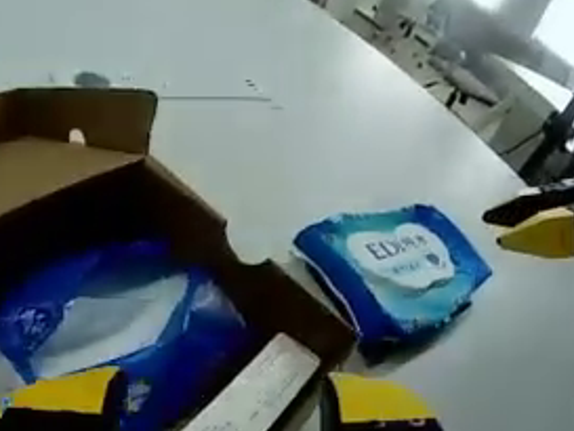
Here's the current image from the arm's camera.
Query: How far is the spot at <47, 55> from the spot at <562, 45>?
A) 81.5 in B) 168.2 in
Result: B) 168.2 in
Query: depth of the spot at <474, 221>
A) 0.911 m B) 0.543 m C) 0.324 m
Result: B) 0.543 m
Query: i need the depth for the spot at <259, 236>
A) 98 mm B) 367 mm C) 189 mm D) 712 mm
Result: B) 367 mm
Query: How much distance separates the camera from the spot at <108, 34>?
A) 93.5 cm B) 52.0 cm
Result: B) 52.0 cm
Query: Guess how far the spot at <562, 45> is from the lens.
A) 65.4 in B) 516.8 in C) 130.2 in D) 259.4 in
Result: C) 130.2 in
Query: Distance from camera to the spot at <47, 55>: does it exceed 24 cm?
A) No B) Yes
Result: B) Yes
